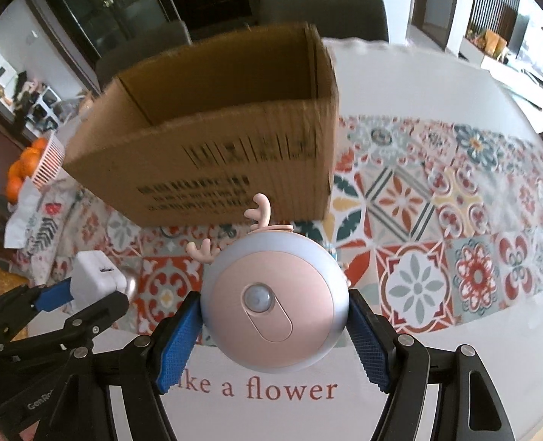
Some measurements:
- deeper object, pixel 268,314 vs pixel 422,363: Pixel 268,314
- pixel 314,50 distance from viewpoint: 167 millimeters
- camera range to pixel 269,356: 91 millimeters
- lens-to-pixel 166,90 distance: 233 millimeters
